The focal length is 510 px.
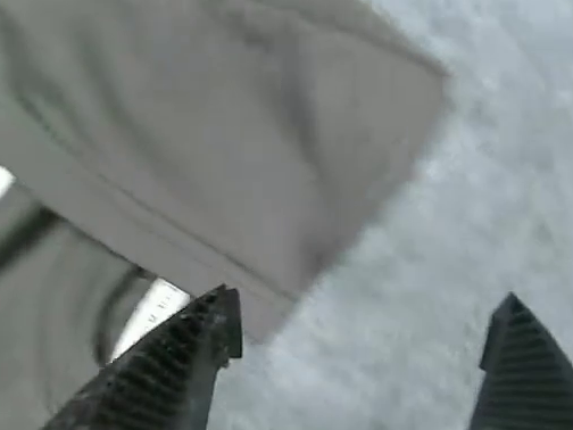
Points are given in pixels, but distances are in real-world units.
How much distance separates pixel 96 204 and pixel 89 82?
0.125 feet

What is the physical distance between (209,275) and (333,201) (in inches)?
1.98

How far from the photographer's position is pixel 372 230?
7.34 inches

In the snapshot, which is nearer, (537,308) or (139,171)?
(139,171)

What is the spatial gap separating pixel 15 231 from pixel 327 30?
4.69 inches

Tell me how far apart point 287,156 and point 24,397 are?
121mm

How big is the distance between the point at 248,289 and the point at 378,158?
65 millimetres

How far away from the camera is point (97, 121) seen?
0.531 ft

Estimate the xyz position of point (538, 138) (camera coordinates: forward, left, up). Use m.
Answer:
(0.192, -0.092, 0.028)

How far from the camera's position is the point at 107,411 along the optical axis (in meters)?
0.087

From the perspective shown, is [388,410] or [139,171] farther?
[388,410]

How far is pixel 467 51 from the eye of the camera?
0.180 m

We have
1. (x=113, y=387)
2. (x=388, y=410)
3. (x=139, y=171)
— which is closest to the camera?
(x=113, y=387)

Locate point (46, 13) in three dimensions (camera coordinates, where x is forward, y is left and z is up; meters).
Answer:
(0.154, 0.071, 0.060)

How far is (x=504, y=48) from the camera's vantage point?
0.597 ft

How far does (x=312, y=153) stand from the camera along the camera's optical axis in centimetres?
17.7

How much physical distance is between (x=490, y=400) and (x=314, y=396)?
113mm

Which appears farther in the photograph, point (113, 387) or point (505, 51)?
point (505, 51)

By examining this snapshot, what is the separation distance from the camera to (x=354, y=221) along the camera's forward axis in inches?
7.27

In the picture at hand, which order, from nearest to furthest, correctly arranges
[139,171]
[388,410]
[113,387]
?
[113,387], [139,171], [388,410]

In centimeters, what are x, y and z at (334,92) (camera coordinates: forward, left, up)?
(17.5, -1.6, 4.1)

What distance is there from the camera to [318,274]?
0.610 feet

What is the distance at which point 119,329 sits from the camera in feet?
0.575
